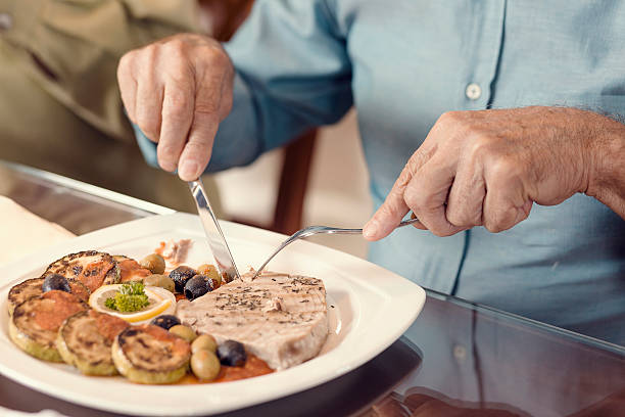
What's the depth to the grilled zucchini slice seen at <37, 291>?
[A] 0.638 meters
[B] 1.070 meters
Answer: A
